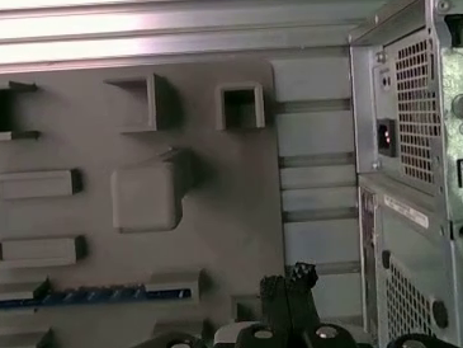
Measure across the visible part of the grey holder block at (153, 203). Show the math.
Real size ≈ 3.1 cm
Edges: (150, 159), (155, 230)
Size in pixels = √((155 − 150)² + (230 − 159)²) = 71 px
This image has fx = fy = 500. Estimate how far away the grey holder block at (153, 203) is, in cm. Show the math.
Distance = focal length × real size / size in pixels = 500 × 3.1 / 71 = 21.8 cm
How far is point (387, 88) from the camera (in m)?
0.327
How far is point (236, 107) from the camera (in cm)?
35.2
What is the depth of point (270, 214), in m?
0.362
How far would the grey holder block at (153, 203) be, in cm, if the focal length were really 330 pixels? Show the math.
Distance = focal length × real size / size in pixels = 330 × 3.1 / 71 = 14.4 cm
